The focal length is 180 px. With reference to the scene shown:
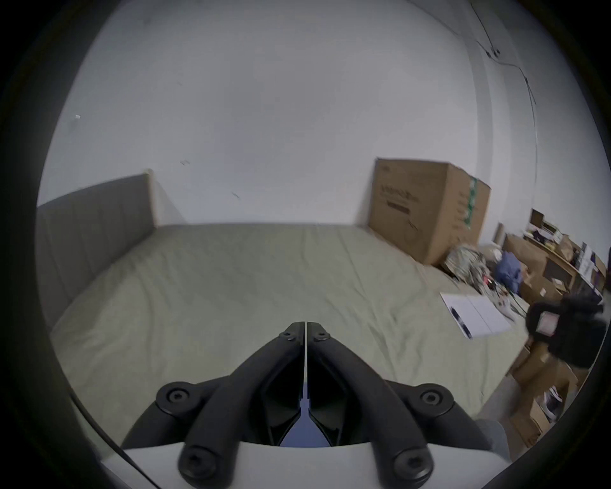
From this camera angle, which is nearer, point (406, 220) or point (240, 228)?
point (406, 220)

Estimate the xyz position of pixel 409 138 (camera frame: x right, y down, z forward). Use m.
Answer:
(0.775, -0.797, 1.052)

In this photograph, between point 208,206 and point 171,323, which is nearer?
point 171,323

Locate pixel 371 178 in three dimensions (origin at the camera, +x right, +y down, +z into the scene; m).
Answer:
(0.456, -0.464, 1.155)

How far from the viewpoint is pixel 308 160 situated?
1.033 m

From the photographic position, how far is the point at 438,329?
38.7 cm

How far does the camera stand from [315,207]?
116.6 centimetres

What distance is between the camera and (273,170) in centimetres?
101.7

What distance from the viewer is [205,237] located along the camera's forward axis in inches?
32.75

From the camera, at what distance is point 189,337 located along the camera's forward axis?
31.5cm

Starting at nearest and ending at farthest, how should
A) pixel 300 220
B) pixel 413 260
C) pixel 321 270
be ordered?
pixel 321 270 → pixel 413 260 → pixel 300 220

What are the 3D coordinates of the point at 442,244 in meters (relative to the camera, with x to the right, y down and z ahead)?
(0.673, -0.006, 0.726)

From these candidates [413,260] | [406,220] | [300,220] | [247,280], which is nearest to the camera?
[247,280]

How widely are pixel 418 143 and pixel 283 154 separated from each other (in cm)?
103.1

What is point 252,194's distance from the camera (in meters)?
1.050

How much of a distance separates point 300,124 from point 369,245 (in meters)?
0.811

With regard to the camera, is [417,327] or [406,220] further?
[406,220]

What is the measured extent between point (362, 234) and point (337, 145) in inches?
23.06

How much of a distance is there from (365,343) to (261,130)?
1119 millimetres

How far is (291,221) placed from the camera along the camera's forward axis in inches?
46.17

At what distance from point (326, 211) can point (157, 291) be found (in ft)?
3.416

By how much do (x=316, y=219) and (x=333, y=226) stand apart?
126 millimetres

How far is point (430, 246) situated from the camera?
72.3 cm
